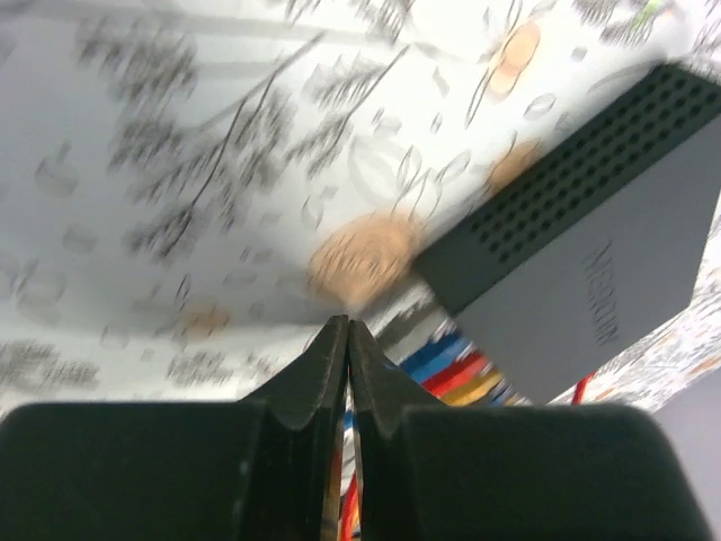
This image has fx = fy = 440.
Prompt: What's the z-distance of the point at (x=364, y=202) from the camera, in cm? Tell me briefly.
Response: The z-distance from the camera to the point at (x=364, y=202) is 12cm.

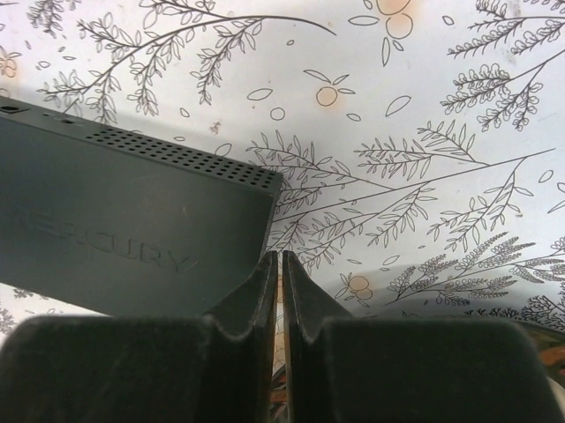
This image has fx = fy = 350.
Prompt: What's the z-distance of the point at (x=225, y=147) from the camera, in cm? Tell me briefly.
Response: The z-distance from the camera to the point at (x=225, y=147) is 16cm.

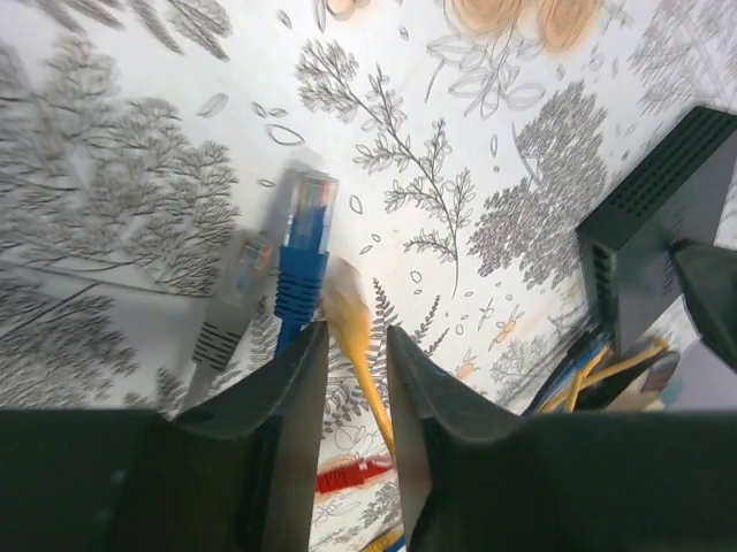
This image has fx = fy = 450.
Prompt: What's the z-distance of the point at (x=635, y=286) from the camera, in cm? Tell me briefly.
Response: The z-distance from the camera to the point at (x=635, y=286) is 27cm.

